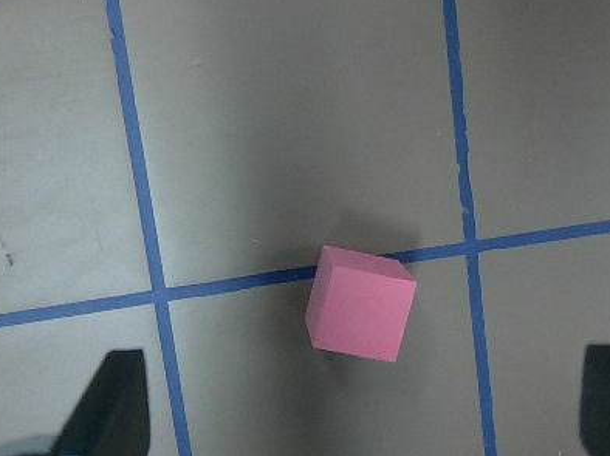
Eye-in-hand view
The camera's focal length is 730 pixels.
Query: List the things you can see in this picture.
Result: There is a pink cube, a pale surface with blue lines, and dark gripper fingers at the lower edges.
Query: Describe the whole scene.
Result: A camera looks down on a pale, slightly scuffed surface crossed by blue lines that form a grid. A pink cube rests on the surface near one of the lines, and two dark gripper fingers show at the lower left and right edges.
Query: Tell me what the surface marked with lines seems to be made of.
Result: It looks like a smooth, hard material, perhaps painted board or tile, but I can't be sure.
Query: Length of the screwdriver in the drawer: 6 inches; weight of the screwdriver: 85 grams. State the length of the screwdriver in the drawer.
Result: 6 inches
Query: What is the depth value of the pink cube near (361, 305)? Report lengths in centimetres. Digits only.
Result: 48.9
